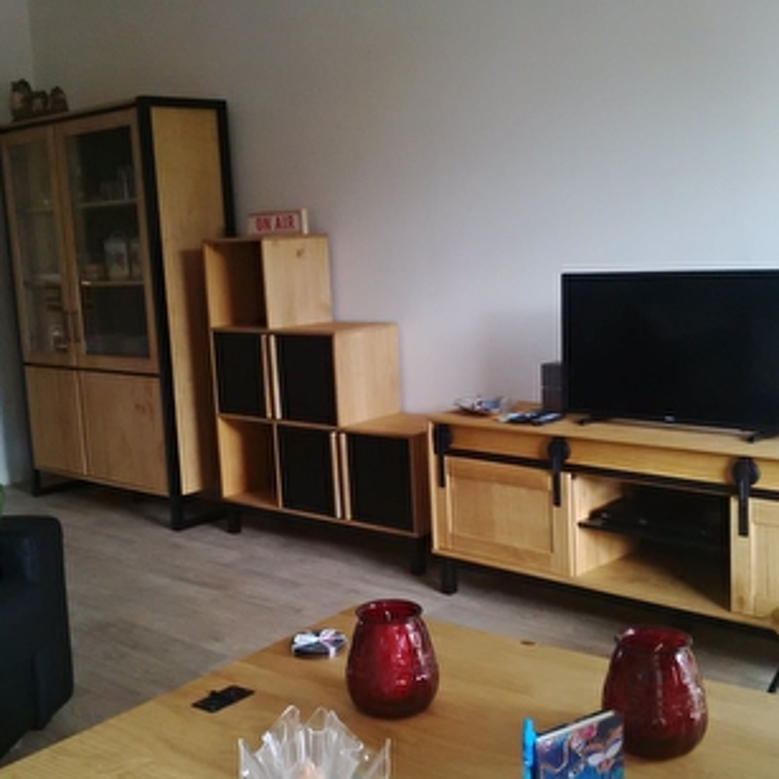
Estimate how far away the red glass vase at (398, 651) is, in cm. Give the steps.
Edges: (392, 598), (392, 719)
Actual size: about 17.4 cm
Size in the image = 719 - 598 = 121 px
Focal length: about 1150 px
Depth = focal length * actual size / size in the image = 1150 * 17.4 / 121 = 165.4 cm
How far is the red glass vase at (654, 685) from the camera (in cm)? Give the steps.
Edges: (652, 625), (652, 760)
Actual size: about 19.3 cm
Size in the image = 760 - 625 = 135 px
Depth = focal length * actual size / size in the image = 1150 * 19.3 / 135 = 164.4 cm
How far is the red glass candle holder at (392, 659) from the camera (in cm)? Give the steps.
Edges: (392, 599), (392, 719)
Actual size: about 17.4 cm
Size in the image = 719 - 599 = 120 px
Depth = focal length * actual size / size in the image = 1150 * 17.4 / 120 = 166.8 cm
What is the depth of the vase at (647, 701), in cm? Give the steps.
Edges: (652, 625), (652, 760)
Actual size: about 17.6 cm
Size in the image = 760 - 625 = 135 px
Depth = focal length * actual size / size in the image = 1150 * 17.6 / 135 = 149.9 cm
